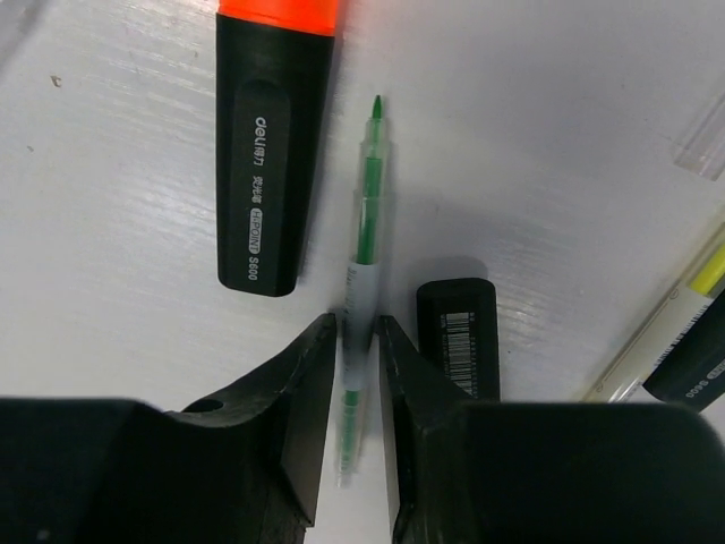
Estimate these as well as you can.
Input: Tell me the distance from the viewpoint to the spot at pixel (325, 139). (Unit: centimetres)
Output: 12.2 cm
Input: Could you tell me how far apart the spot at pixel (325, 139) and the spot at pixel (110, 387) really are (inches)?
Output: 5.0 in
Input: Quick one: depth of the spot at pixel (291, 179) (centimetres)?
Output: 11.6 cm
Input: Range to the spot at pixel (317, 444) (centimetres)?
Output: 13.4 cm
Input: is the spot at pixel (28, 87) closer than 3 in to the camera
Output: Nope
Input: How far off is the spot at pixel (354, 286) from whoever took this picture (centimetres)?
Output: 13.8 cm
